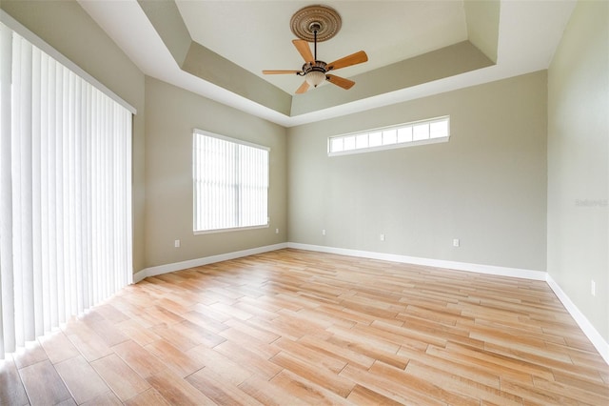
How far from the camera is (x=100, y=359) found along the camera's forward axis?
5.70ft

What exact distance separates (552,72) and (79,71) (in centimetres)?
542

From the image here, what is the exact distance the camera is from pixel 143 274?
3.62 m

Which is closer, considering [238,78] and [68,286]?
[68,286]

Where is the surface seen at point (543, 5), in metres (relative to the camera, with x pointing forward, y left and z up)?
(2.43, -2.30, 1.90)

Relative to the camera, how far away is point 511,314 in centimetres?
248

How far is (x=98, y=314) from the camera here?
7.98ft

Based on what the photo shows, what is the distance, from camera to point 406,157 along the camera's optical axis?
15.1ft

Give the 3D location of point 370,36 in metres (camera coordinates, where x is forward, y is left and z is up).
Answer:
(3.47, -0.91, 2.28)

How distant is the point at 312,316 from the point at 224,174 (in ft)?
11.0

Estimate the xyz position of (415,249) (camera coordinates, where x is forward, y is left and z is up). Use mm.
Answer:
(4520, -1984, -826)

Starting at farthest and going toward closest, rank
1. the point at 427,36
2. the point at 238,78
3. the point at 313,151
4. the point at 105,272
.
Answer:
the point at 313,151, the point at 238,78, the point at 427,36, the point at 105,272

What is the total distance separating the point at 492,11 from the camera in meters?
2.65

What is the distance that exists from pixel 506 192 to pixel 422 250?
1523mm

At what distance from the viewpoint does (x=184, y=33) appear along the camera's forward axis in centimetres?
331

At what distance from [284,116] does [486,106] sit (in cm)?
365

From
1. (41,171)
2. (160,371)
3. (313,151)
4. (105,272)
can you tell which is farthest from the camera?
(313,151)

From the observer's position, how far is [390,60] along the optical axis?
13.3ft

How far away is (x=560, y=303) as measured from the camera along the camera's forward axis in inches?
107

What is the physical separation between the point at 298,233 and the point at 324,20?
425 cm

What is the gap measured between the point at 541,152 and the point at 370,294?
3.19 meters

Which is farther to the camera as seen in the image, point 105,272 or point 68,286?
point 105,272

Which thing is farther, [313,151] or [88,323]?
[313,151]
